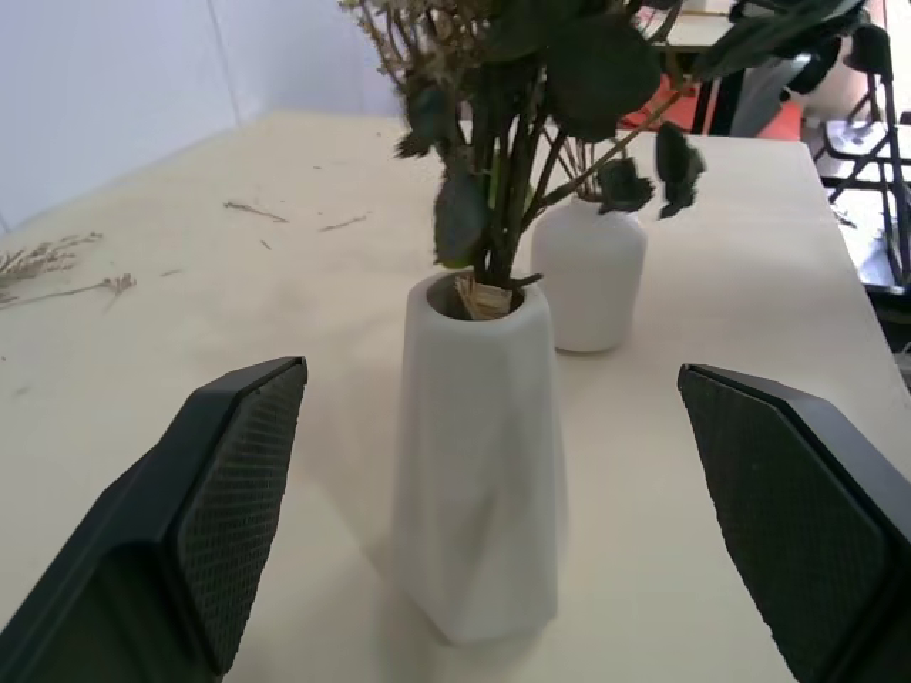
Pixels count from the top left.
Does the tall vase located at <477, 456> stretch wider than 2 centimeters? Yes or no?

yes

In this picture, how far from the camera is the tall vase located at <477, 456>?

17.8 centimeters from the camera.

